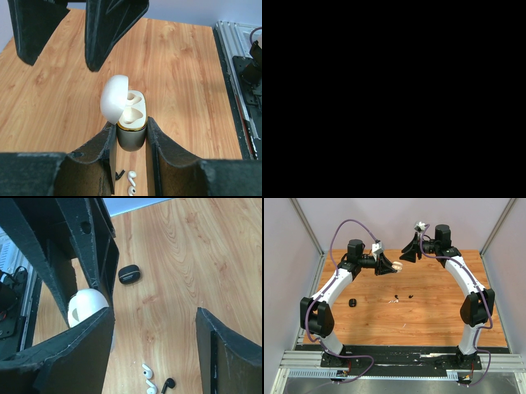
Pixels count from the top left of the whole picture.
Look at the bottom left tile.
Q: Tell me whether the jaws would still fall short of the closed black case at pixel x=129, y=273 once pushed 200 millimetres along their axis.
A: Yes.
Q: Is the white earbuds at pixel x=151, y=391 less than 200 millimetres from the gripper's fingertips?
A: No.
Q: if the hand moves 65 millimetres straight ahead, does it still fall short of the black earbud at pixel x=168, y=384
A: No.
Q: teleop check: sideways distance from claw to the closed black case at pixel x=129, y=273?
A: 72 millimetres to the left.
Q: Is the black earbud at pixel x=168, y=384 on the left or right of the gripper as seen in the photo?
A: Right.
